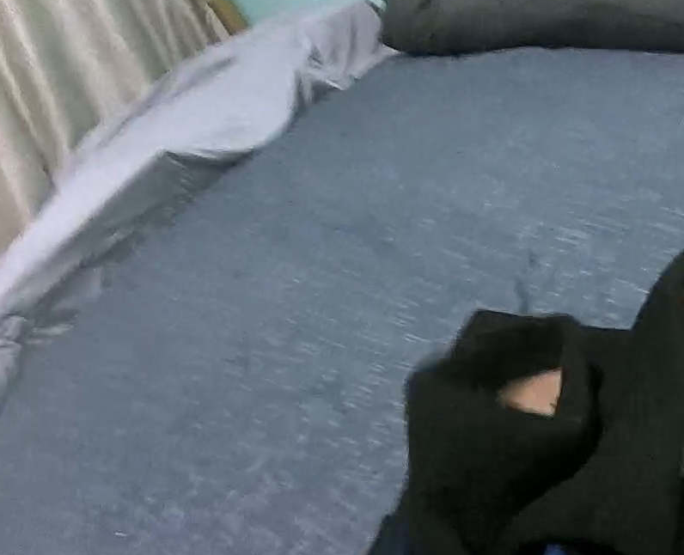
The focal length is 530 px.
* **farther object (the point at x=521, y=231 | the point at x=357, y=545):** The point at x=521, y=231
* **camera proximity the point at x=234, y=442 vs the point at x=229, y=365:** The point at x=234, y=442
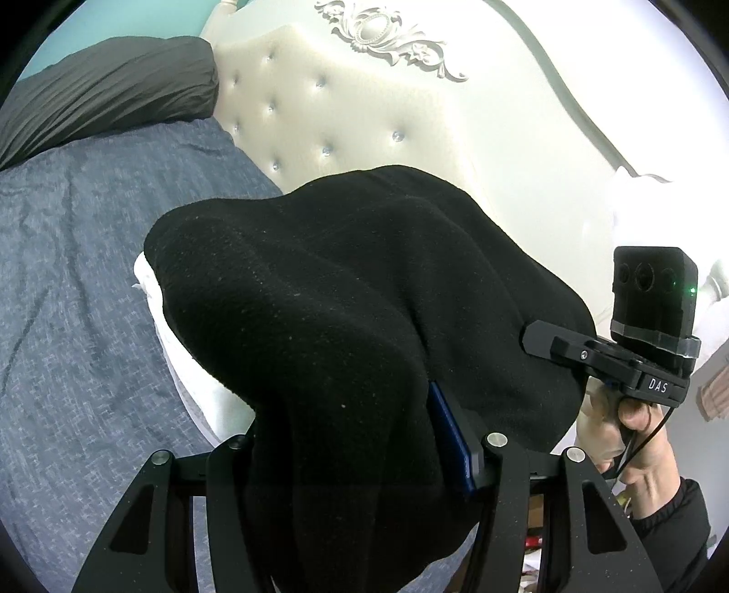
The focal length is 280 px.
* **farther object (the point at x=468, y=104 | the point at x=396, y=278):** The point at x=468, y=104
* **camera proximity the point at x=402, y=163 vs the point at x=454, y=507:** The point at x=454, y=507
